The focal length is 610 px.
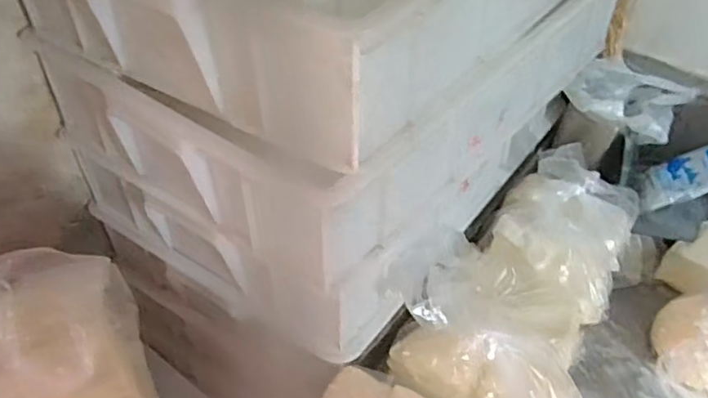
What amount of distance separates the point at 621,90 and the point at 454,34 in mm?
501

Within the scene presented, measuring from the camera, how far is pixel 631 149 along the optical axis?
3.071 feet

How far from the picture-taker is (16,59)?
25.30 inches

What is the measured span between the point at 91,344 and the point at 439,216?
1.260ft

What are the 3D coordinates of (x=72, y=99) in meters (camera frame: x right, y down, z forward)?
(-0.293, -0.102, 0.637)

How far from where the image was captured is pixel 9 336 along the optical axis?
1.525 feet

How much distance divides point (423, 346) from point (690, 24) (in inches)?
23.17

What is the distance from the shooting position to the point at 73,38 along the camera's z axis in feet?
1.89

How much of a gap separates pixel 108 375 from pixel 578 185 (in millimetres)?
576

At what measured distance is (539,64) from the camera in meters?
0.70

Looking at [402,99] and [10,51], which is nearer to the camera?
[402,99]

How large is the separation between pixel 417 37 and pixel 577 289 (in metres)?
0.45

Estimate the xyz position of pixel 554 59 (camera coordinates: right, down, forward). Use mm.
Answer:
(237, -164, 738)

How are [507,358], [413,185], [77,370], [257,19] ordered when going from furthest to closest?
1. [507,358]
2. [413,185]
3. [77,370]
4. [257,19]

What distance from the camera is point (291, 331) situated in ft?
2.06

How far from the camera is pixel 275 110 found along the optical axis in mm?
449

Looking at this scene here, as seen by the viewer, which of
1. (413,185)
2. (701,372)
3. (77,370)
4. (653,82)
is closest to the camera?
(77,370)

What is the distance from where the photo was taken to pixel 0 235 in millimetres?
706

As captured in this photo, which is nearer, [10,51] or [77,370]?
[77,370]

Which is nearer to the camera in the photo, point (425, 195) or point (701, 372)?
point (425, 195)

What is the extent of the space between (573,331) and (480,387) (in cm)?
17.1

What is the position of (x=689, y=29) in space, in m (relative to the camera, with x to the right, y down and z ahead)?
(0.456, -0.229, 0.849)

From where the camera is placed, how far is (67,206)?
2.481ft
